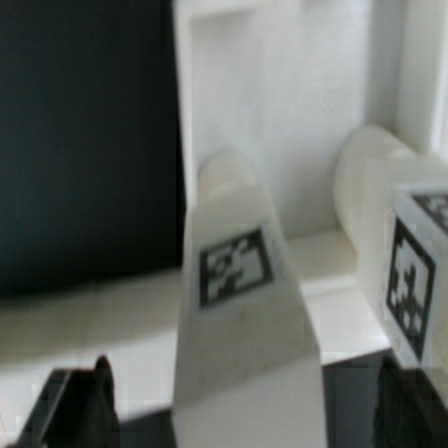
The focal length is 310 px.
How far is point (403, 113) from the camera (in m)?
0.143
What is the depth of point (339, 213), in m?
0.152
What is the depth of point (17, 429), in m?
0.132
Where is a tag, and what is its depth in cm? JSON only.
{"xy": [401, 221], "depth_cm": 10.6}
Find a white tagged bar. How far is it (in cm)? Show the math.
Pixel: (245, 301)
Opposite edges: (183, 300), (303, 300)
Apparent span = 303 - 183 = 120 px
Physical span ~ 3.2 cm
Distance from the camera = focal length * physical span / apparent span = 310 * 3.2 / 120 = 8.3 cm
